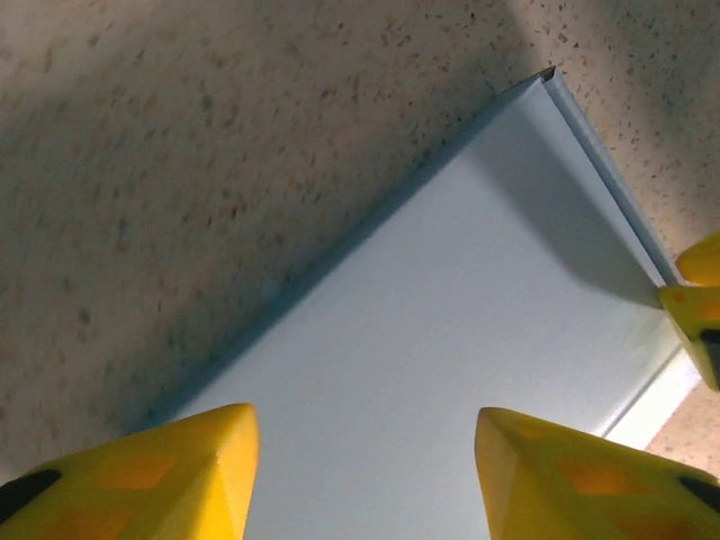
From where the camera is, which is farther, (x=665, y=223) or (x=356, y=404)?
(x=665, y=223)

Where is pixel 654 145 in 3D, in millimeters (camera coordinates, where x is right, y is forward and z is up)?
(143, 211, 60)

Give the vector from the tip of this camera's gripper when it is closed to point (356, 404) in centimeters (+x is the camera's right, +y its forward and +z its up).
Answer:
(-0.3, 6.2, -1.4)

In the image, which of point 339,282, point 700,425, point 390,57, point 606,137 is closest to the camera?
point 339,282

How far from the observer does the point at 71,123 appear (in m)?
0.143

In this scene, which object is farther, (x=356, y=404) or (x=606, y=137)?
(x=606, y=137)

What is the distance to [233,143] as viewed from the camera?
157 millimetres

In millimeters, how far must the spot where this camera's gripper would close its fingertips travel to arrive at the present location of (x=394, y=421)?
71

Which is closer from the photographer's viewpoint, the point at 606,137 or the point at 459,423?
the point at 459,423

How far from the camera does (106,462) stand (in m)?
0.067

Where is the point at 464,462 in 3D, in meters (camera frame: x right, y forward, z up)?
(0.040, 0.169, -0.075)

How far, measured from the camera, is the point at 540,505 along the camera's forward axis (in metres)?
0.060

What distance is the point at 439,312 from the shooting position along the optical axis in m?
0.157

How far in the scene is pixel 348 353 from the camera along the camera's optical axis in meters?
0.152

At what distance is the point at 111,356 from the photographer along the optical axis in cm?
15.3

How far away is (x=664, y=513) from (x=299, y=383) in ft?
0.365

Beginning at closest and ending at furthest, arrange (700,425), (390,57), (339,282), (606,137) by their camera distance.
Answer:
(339,282) < (390,57) < (606,137) < (700,425)

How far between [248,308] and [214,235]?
0.097ft

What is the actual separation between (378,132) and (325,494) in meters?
0.138

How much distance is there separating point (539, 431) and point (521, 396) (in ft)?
0.331

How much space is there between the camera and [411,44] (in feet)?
0.565

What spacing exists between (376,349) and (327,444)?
3.8cm

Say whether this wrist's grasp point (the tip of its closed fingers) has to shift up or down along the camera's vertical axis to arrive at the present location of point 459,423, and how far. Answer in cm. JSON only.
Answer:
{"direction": "down", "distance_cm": 2.4}

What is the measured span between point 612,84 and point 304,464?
21.1 cm

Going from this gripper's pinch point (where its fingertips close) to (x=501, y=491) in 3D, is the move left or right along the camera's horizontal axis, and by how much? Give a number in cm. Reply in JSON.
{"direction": "right", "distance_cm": 2.4}

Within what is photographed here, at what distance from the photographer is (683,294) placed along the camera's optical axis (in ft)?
0.545

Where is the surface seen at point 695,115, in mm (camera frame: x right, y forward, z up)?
(168, 216, 77)
